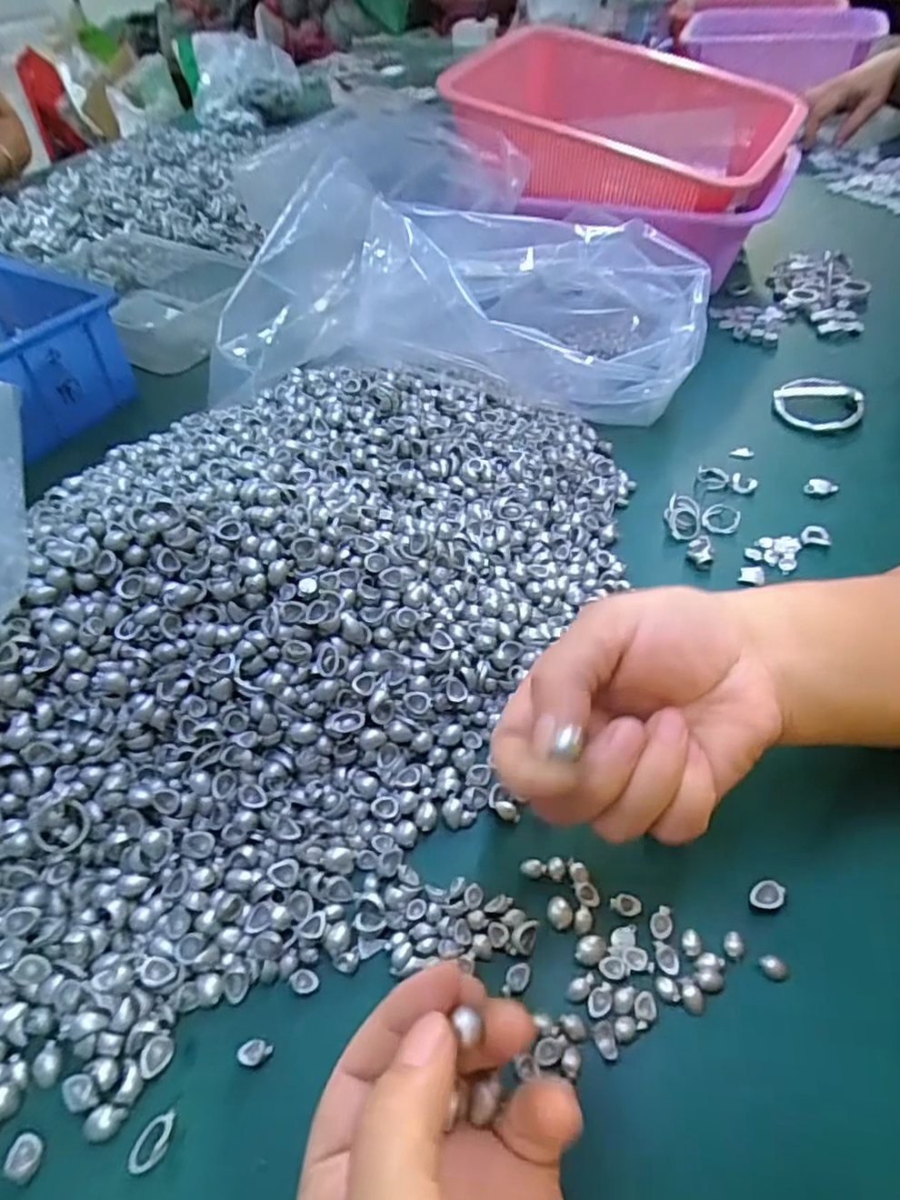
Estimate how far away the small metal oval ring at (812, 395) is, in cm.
47.9
